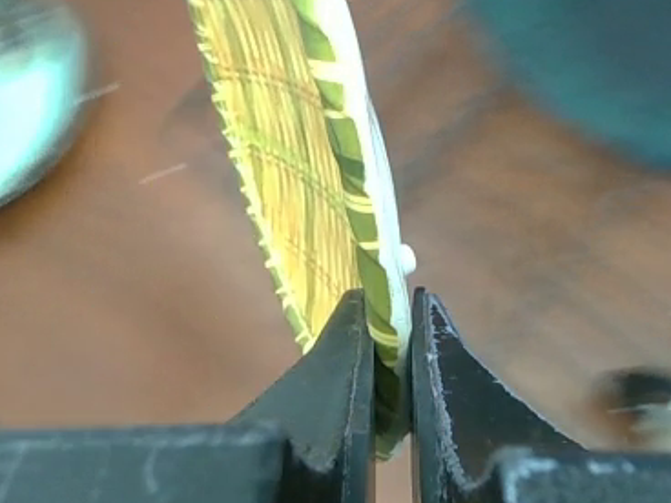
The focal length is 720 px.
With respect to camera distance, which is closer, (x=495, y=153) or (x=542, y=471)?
(x=542, y=471)

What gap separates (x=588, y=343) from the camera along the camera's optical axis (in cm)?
40.9

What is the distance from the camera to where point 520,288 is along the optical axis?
42.6cm

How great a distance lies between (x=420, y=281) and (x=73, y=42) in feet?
1.029

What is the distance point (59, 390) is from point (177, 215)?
128 millimetres

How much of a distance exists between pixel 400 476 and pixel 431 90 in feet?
0.817

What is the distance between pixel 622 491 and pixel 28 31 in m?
0.564

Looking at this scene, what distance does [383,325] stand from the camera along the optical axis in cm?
11.3

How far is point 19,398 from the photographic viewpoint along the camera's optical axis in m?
0.455

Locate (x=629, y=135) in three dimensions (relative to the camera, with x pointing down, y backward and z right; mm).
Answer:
(-66, -391, 167)

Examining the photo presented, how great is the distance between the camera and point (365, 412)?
0.087 m

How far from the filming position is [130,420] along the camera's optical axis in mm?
440

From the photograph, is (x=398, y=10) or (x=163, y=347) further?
(x=398, y=10)

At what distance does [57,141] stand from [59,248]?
7.5 centimetres

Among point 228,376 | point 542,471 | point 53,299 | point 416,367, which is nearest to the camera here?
point 542,471

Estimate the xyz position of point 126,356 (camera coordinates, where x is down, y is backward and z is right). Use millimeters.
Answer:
(63, -453, -126)

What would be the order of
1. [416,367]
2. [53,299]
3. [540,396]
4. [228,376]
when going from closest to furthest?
[416,367] < [540,396] < [228,376] < [53,299]

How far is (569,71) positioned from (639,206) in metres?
0.105

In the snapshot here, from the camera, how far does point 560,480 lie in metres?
0.032

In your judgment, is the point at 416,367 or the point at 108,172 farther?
the point at 108,172

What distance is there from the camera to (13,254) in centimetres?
48.8

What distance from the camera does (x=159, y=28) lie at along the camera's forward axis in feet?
1.745

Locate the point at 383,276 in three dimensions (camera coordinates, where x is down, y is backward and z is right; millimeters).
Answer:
(4, -106, 7)
